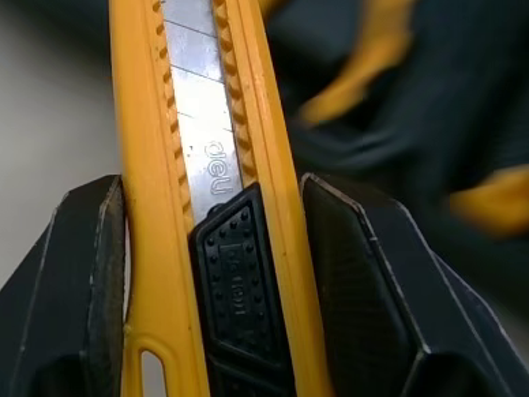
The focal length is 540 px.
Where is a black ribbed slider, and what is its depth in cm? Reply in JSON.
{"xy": [232, 272], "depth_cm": 9.1}
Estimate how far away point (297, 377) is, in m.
0.083
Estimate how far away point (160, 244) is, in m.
0.095
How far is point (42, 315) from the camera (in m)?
0.063
